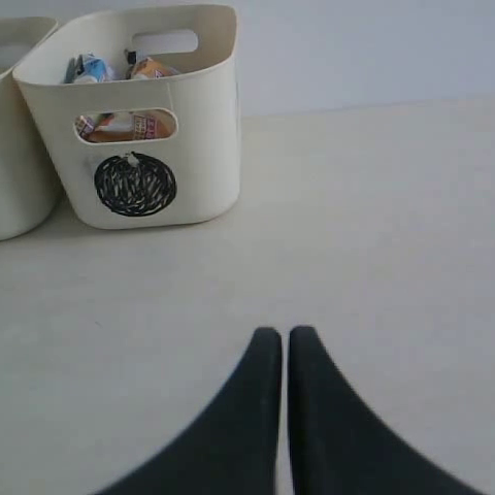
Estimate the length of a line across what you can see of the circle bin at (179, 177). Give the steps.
Real size ≈ 16.1 cm
Opposite edges: (38, 126), (238, 109)
Size in pixels = sqrt((238 - 38)^2 + (126 - 109)^2) = 201 px
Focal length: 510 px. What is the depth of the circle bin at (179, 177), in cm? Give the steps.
Depth = focal length * real size / size in pixels = 510 * 16.1 / 201 = 40.9 cm
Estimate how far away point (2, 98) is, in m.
0.412
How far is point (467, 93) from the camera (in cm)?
68.3
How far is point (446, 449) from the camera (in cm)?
28.1
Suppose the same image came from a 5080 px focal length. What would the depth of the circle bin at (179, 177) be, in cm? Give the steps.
Depth = focal length * real size / size in pixels = 5080 * 16.1 / 201 = 406.9 cm
